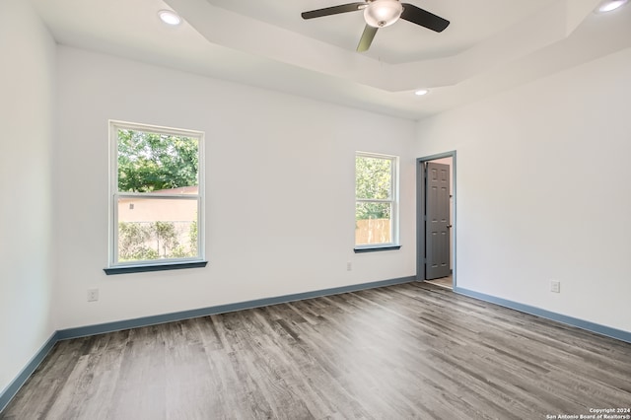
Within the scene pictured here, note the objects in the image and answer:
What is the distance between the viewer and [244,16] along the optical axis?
279cm

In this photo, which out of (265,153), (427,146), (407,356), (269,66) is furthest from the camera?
(427,146)

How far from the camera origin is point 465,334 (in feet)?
9.58

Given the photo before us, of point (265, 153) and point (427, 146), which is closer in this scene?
point (265, 153)

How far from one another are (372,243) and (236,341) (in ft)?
8.92

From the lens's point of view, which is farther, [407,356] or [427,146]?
[427,146]

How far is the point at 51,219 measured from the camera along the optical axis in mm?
2639

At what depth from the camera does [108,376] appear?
2178 mm

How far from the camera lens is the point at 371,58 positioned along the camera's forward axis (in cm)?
353

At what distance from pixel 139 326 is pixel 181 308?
0.43m

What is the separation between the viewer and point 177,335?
2.86 metres

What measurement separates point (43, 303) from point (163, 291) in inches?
37.9

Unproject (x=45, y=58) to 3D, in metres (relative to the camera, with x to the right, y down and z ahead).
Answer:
(-2.32, -1.30, 2.49)

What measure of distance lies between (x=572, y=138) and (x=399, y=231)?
252 centimetres

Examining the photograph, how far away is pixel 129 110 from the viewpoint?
302 centimetres

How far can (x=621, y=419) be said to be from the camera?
1.72 m

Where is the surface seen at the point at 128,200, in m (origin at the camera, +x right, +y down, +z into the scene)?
(-1.99, -0.10, 3.08)

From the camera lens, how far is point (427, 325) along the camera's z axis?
124 inches

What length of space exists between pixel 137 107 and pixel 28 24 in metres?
0.97

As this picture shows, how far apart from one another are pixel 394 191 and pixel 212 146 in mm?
3048

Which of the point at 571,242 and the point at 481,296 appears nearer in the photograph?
the point at 571,242

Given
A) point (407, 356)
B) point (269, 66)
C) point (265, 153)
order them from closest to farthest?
point (407, 356) < point (269, 66) < point (265, 153)

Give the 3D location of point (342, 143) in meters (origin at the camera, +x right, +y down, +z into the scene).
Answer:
(0.41, -1.00, 4.37)
